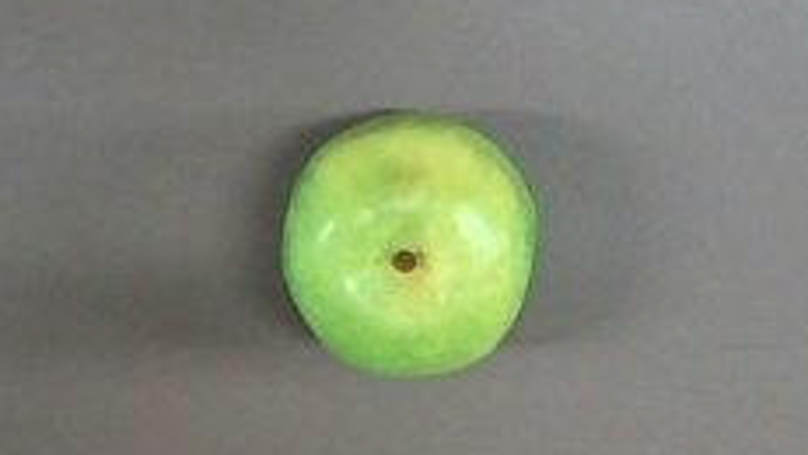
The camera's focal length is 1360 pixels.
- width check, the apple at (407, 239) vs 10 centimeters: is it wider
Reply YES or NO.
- NO
